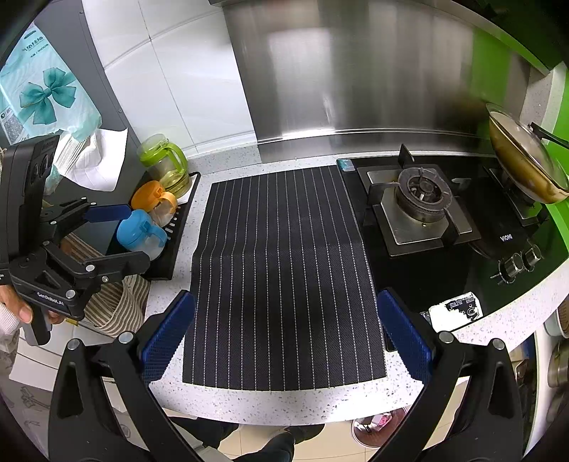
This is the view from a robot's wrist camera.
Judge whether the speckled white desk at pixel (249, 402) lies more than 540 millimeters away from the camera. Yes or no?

No

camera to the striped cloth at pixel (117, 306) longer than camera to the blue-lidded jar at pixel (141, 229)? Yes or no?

No

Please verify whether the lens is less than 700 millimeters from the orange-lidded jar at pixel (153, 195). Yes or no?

Yes

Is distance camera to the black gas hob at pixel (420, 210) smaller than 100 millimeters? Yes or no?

No

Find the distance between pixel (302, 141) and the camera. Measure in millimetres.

Close to 477 millimeters.

